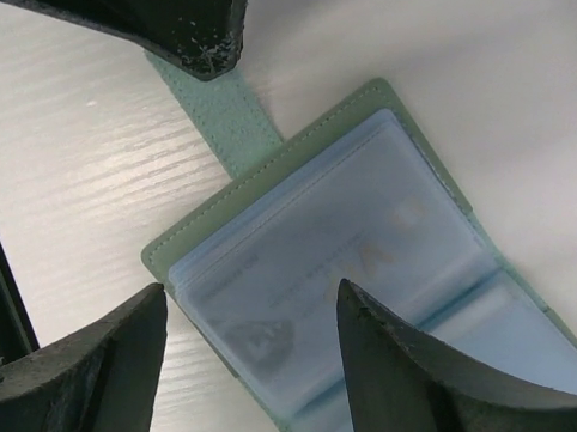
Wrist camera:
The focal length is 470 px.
the pale card at pixel x=325, y=262 fingertip range: 3cm
